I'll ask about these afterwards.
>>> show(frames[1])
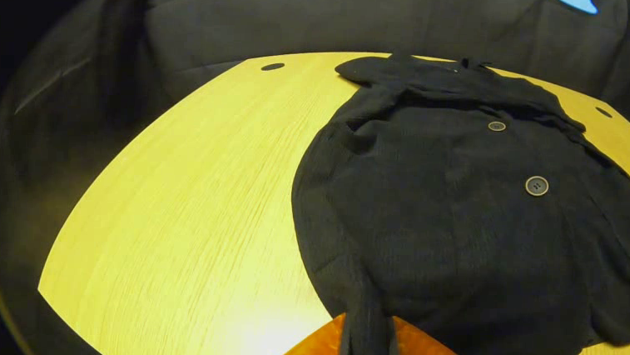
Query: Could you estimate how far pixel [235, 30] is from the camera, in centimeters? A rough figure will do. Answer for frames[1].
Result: 65
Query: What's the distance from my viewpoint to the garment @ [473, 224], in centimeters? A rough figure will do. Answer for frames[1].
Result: 15
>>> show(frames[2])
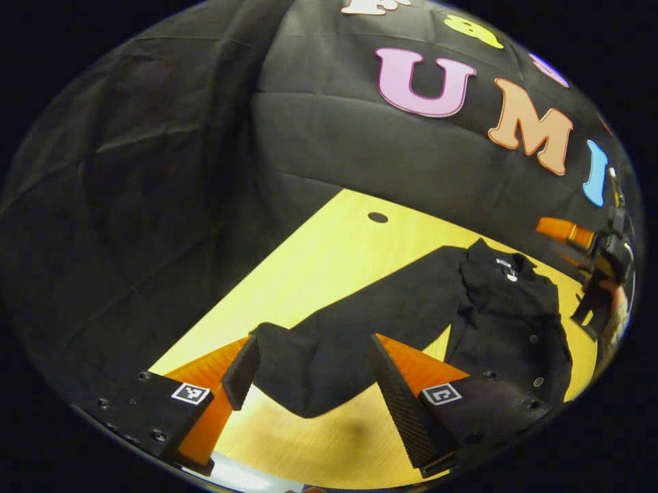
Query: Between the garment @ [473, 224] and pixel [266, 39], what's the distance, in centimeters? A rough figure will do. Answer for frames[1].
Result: 75
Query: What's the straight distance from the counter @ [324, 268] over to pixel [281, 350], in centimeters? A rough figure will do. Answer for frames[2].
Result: 16
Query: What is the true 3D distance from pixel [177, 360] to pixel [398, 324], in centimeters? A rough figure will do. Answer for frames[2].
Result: 28
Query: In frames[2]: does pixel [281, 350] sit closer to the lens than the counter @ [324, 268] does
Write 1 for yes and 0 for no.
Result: 1
